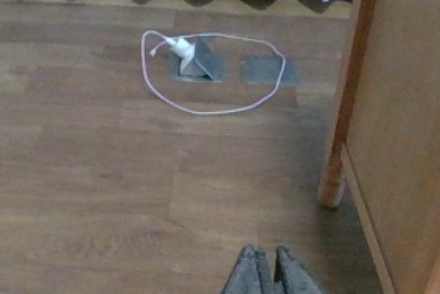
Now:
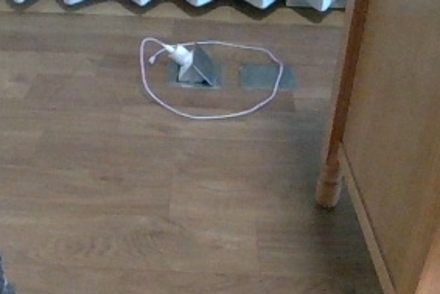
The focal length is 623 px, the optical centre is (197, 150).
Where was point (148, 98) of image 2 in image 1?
[149, 92]
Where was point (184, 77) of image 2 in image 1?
[185, 70]
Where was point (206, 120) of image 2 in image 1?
[207, 115]
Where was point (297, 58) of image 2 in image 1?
[300, 51]
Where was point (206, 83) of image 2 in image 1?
[207, 77]
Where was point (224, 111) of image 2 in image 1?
[226, 106]
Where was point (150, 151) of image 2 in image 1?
[150, 148]
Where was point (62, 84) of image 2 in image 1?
[62, 77]
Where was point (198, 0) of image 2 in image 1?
out of view
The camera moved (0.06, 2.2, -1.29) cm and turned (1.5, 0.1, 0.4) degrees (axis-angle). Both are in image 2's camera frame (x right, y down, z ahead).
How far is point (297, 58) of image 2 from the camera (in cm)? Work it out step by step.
Match in image 1: (300, 51)
Lens distortion: small
With the camera's turn undone = (300, 51) rotated by (-1.5, -0.1, -0.4) degrees = (298, 67)
Disparity in y = 67 - 58 = 9 px, too small to triangulate
Depth by eye ≈ 145.6 cm
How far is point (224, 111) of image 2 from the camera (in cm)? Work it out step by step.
Match in image 1: (226, 106)
Lens distortion: small
With the camera's turn undone = (226, 106) rotated by (-1.5, -0.1, -0.4) degrees = (225, 122)
Disparity in y = 122 - 111 = 11 px
Pixels from centre = 122 - 150 = -28 px
Depth = (focal length · move down - pixels from centre · move ahead) / disparity = (623 · 2.2 - (-28) · (-1.29)) / 11 = (1370.6 - 36.12) / 11 = 1334.48 / 11 = 121.3 cm
